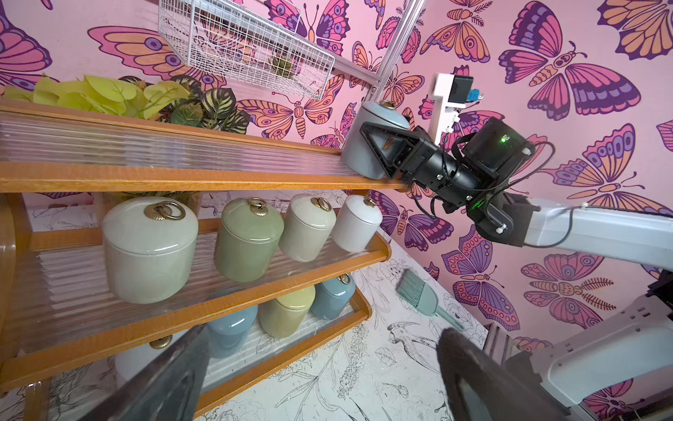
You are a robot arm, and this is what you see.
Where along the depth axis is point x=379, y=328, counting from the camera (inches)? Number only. 20.5
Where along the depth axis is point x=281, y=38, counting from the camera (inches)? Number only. 20.1
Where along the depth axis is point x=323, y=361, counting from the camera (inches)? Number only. 16.5
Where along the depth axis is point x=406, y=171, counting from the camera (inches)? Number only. 13.0
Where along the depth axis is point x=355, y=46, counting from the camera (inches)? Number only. 27.9
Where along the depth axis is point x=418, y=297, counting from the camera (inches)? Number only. 25.1
